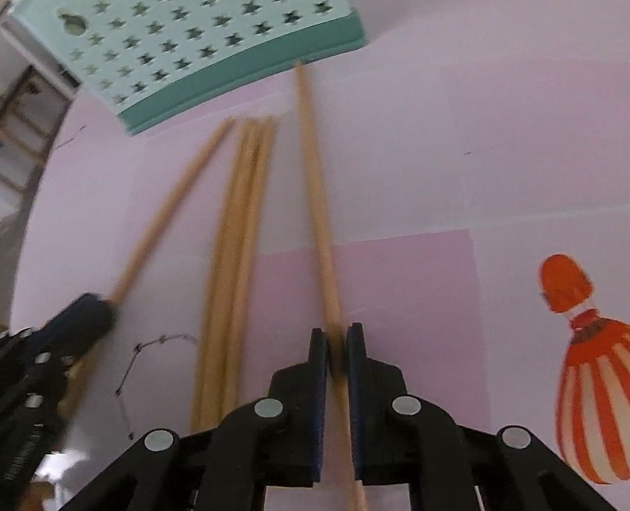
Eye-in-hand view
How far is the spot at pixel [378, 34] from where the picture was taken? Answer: approx. 0.185 m
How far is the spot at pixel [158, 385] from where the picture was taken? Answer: approx. 0.143 m
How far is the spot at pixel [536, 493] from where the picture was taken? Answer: approx. 0.044 m
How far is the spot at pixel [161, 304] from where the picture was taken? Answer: approx. 0.158 m
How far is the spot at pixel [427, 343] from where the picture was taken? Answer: approx. 0.116 m
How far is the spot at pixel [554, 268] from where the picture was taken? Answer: approx. 0.109 m
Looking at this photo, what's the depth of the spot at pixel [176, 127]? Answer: approx. 0.208 m
